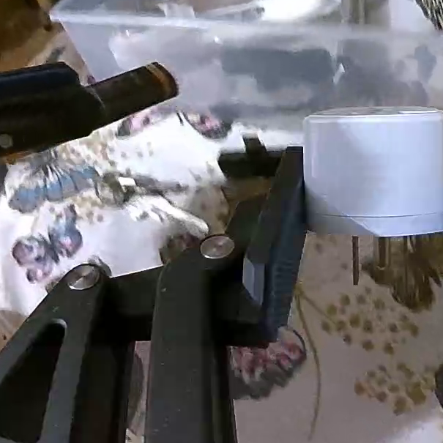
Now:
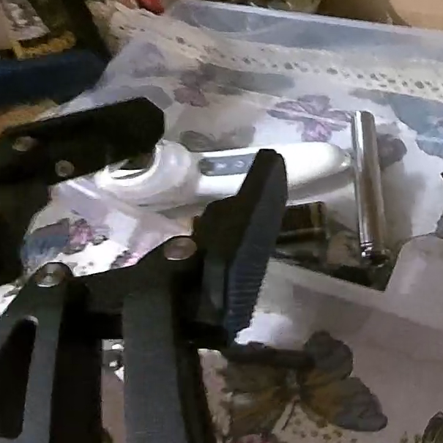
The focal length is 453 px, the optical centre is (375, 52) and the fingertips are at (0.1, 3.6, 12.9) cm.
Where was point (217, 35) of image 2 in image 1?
out of view
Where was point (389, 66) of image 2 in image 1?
out of view
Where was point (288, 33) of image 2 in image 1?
out of view
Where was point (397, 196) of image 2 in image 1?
[381, 32]
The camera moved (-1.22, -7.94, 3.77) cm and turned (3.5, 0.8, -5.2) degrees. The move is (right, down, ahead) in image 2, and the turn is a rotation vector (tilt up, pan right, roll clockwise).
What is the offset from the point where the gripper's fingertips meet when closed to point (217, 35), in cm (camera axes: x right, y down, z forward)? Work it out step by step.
Same point in image 1: out of view, so can't triangulate
Depth ≈ 32.5 cm
Right of the camera ≈ -11.9 cm
Down from the camera ≈ -1.3 cm
From the fingertips = (right, down, depth) - fingertips = (-11.9, -1.3, 32.5) - (0.1, 3.6, 12.9) = (-12.0, -4.9, 19.6) cm
If I closed now, would that point be between the fingertips? no
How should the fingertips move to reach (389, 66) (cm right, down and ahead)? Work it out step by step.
Same point in image 1: out of view, so can't triangulate
Depth ≈ 32.3 cm
Right of the camera = (x - centre x) · depth / focal length = (389 - 375) · 32.3 / 453 = 1.0 cm
Down from the camera = (y - centre y) · depth / focal length = (66 - 52) · 32.3 / 453 = 1.0 cm
From the fingertips = (right, down, depth) - fingertips = (1.0, 1.0, 32.3) - (0.1, 3.6, 12.9) = (0.9, -2.6, 19.4) cm
If I closed now, would that point be between the fingertips? no
